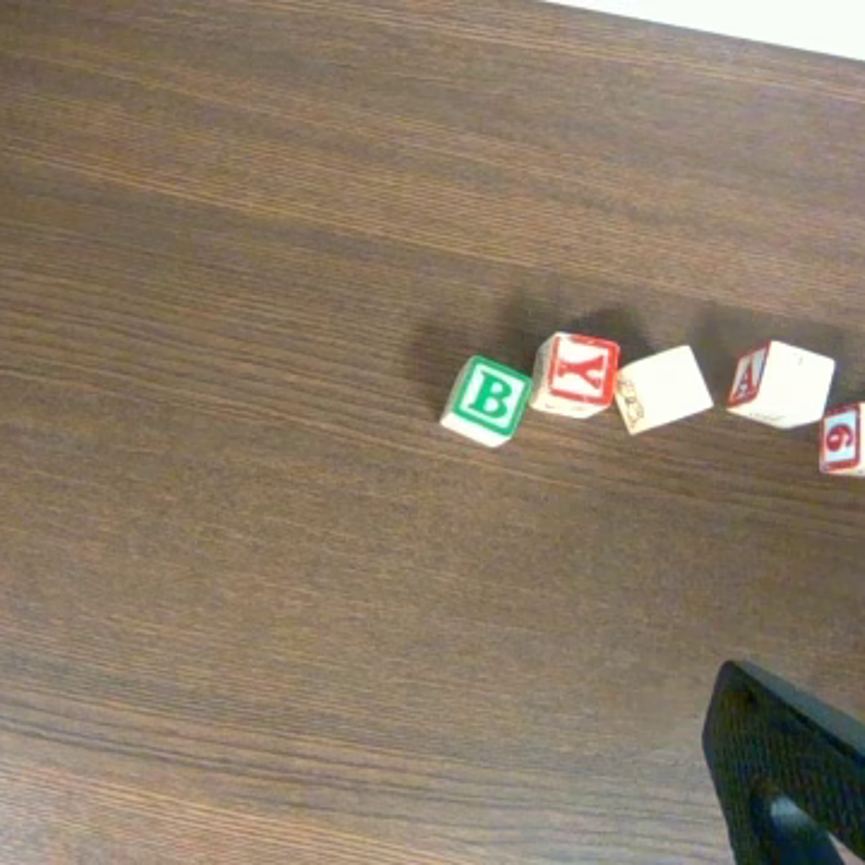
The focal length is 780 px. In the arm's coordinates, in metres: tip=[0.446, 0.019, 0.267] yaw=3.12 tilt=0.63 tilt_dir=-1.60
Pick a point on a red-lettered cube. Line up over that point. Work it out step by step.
Red-lettered cube: at (573, 371)
Spot straight below the gripper: (324, 608)
Offset right in the image ≈ 0.111 m
Offset up in the image ≈ 0.106 m
Image right, in the arm's axes = (cos(yaw), sin(yaw)) = (cos(3.12), sin(3.12)) = (-1.000, 0.022)
Image up, in the arm's axes = (-sin(yaw), cos(yaw)) = (-0.022, -1.000)
Move = offset right * image right + offset up * image up = 0.111 * (-1.000, 0.022) + 0.106 * (-0.022, -1.000) = (-0.113, -0.104) m
New position = tip + move = (0.446, 0.019) + (-0.113, -0.104) = (0.333, -0.085) m
Length of the move = sqrt((-0.113)^2 + (-0.104)^2) = 0.154 m
Lined up already (within 0.02 m)? 0.154 >= 0.02, so no
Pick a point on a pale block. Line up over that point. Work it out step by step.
Pale block: at (661, 392)
Spot straight below the gripper: (324, 608)
Offset right in the image ≈ 0.151 m
Offset up in the image ≈ 0.097 m
Image right, in the arm's axes = (cos(yaw), sin(yaw)) = (cos(3.12), sin(3.12)) = (-1.000, 0.022)
Image up, in the arm's axes = (-sin(yaw), cos(yaw)) = (-0.022, -1.000)
Move = offset right * image right + offset up * image up = 0.151 * (-1.000, 0.022) + 0.097 * (-0.022, -1.000) = (-0.153, -0.094) m
New position = tip + move = (0.446, 0.019) + (-0.153, -0.094) = (0.293, -0.075) m
Length of the move = sqrt((-0.153)^2 + (-0.094)^2) = 0.180 m
Lined up already (within 0.02 m)? 0.180 >= 0.02, so no
